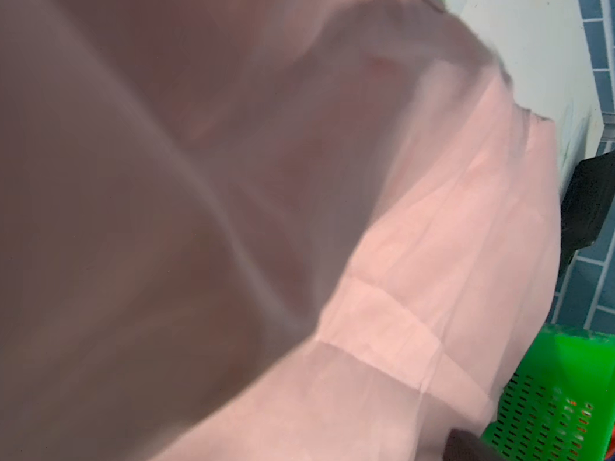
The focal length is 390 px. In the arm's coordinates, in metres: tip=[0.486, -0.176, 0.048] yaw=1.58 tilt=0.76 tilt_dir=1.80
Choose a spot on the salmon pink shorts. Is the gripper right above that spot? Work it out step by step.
Salmon pink shorts: pixel (403, 325)
Going straight down, the gripper lands at: (169, 371)
Error right in the image ≈ 0.098 m
Error up in the image ≈ -0.015 m, ignoring height (the point only appears above the landing spot because of the viewpoint)
Image right, in the arm's axes = (cos(yaw), sin(yaw)) = (cos(1.58), sin(1.58)) = (-0.009, 1.000)
Image up, in the arm's axes = (-sin(yaw), cos(yaw)) = (-1.000, -0.009)
Move = error right × image right + error up × image up = 0.098 × (-0.009, 1.000) + (-0.015) × (-1.000, -0.009) = (0.014, 0.098) m
New position = tip + move = (0.486, -0.176) + (0.014, 0.098) = (0.500, -0.078) m
Distance to move = √(0.014² + 0.098²) = 0.099 m
Lined up (within 0.02 m)? 0.099 ≥ 0.02, so no
